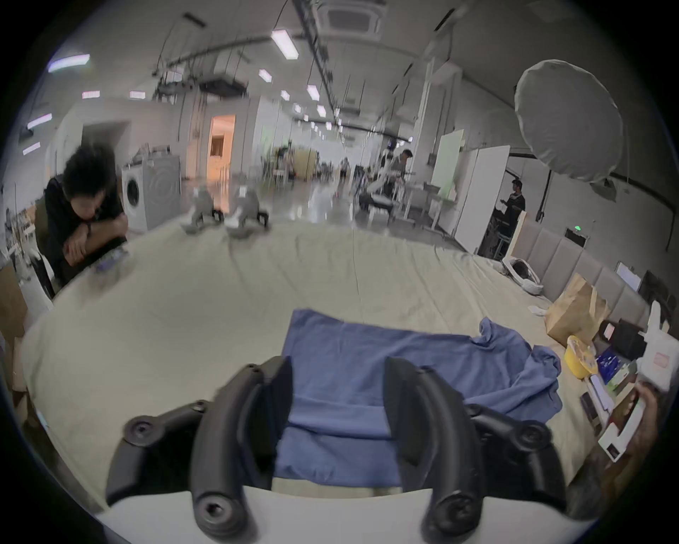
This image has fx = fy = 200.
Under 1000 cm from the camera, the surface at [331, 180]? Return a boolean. true
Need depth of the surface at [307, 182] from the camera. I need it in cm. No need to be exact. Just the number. 605
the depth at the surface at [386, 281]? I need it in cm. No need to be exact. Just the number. 58
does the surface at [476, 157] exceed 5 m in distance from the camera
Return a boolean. false
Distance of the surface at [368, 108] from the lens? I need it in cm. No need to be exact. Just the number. 543
